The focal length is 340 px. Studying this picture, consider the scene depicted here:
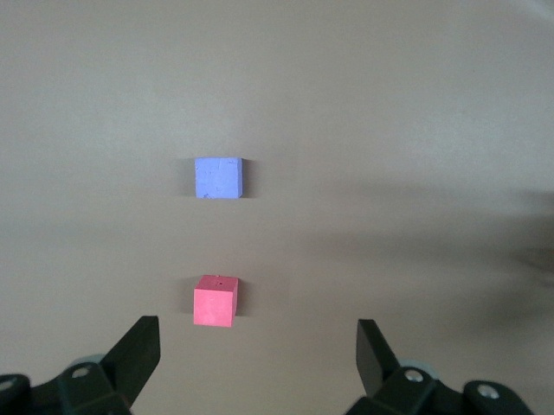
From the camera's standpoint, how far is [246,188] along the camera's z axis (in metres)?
0.55

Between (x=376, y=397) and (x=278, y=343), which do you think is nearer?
(x=376, y=397)

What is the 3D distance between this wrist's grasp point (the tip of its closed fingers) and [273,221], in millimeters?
393

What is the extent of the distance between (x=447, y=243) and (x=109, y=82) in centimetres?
60.4

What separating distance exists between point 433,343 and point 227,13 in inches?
25.34

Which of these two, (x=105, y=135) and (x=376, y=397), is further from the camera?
(x=105, y=135)

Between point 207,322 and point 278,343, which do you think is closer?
point 207,322

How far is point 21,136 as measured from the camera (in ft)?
1.75

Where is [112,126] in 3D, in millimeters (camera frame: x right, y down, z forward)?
(-267, -135, 532)

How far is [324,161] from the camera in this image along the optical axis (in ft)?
1.77

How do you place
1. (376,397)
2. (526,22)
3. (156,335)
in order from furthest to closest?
(526,22), (156,335), (376,397)

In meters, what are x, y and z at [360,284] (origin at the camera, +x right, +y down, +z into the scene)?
(0.138, 0.126, 0.571)

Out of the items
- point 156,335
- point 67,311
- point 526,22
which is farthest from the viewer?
point 67,311

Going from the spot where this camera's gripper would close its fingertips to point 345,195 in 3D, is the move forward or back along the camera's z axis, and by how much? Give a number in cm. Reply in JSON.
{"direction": "forward", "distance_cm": 38.3}

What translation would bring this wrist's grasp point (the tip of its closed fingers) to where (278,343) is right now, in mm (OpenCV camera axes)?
(8, 172, 426)

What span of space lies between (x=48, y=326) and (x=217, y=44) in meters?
0.56

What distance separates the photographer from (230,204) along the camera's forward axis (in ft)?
1.81

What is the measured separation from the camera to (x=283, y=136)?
53.3 cm

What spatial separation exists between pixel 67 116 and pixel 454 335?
0.75m

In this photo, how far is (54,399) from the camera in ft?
0.32

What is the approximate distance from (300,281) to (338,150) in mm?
228

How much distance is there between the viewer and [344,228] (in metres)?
0.56

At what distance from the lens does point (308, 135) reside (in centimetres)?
53.2

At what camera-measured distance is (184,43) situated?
51.1 cm

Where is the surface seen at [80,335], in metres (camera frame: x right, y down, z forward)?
(-0.355, 0.222, 0.592)

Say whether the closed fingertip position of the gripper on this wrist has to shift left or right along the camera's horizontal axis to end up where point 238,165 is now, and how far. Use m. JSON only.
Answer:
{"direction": "left", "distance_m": 0.050}

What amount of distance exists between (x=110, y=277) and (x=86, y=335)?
0.390ft
